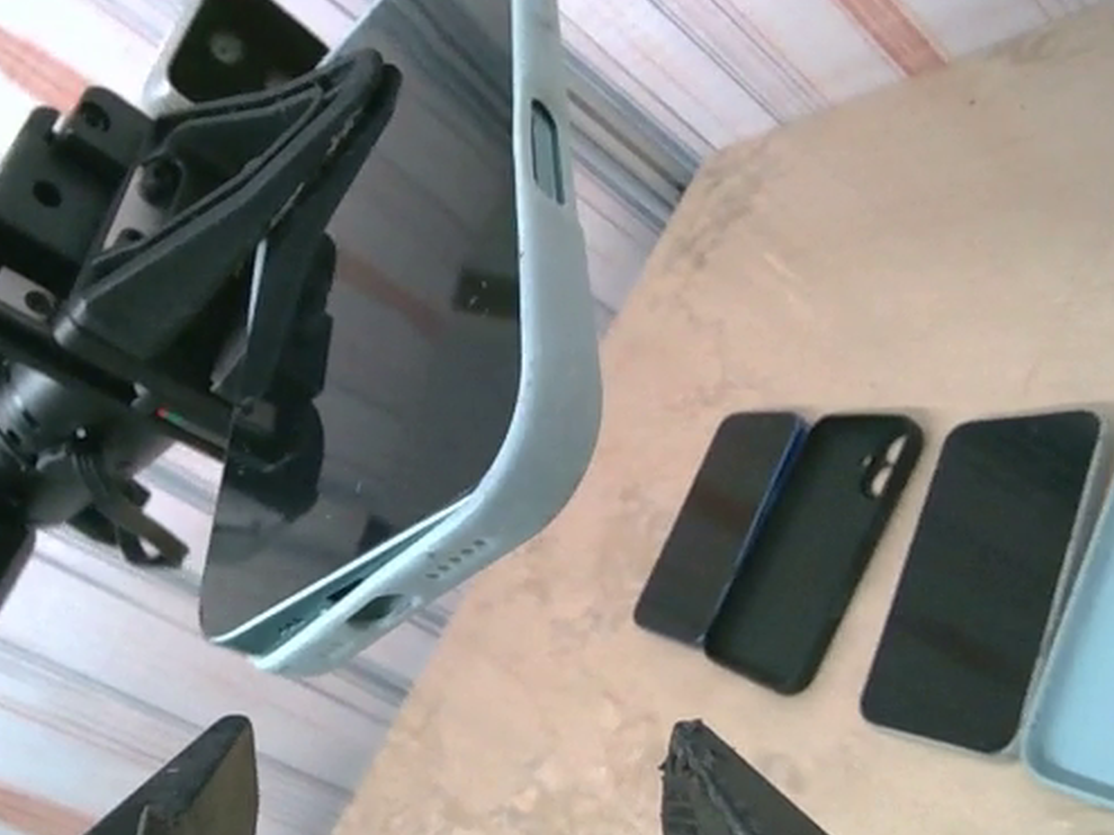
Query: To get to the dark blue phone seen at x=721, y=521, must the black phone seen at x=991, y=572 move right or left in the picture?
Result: Left
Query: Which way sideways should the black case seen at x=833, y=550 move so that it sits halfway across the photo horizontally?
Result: Left
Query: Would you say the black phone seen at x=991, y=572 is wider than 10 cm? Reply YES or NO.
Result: NO
